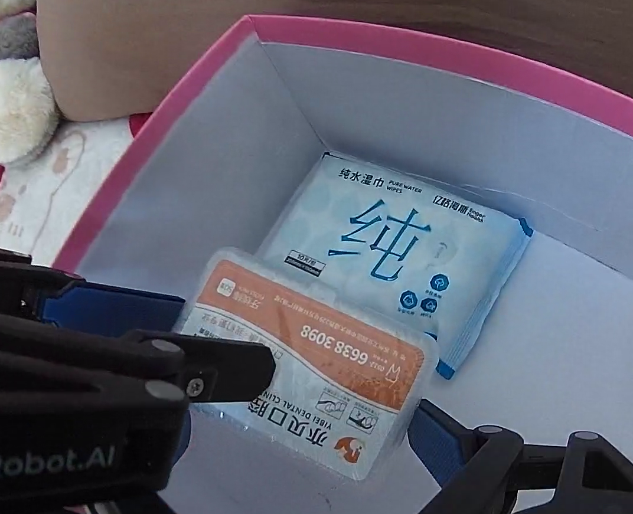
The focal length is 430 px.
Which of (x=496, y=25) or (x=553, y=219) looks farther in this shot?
(x=553, y=219)

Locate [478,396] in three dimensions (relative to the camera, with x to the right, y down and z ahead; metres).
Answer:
(0.074, 0.062, 0.184)

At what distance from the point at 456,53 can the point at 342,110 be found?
0.086 metres

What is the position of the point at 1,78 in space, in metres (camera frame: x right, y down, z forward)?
(-0.308, -0.191, 0.332)

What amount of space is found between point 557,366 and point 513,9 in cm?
15.3

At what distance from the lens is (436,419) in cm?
11.0

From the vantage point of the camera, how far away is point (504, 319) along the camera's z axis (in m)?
0.194

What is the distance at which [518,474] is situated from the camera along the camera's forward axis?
0.077m

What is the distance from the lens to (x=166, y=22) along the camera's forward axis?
243 millimetres

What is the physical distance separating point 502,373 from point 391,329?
3.41 inches

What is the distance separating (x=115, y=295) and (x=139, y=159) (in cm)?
6.7

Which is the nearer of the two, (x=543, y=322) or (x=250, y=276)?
(x=250, y=276)

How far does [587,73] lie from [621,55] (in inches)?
0.68

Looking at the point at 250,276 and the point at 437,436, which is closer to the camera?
the point at 437,436

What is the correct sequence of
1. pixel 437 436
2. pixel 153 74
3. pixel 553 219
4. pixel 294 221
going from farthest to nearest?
pixel 153 74 → pixel 294 221 → pixel 553 219 → pixel 437 436

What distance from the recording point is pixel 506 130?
0.155 m

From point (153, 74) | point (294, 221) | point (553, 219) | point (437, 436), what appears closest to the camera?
point (437, 436)

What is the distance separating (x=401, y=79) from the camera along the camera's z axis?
0.166 meters

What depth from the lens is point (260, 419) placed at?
12.2 centimetres

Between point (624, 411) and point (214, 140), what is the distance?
23.0cm

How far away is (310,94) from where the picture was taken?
0.216 metres

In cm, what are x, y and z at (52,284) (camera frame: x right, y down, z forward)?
(-8.1, 0.7, 11.9)

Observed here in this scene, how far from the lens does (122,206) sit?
6.87 inches
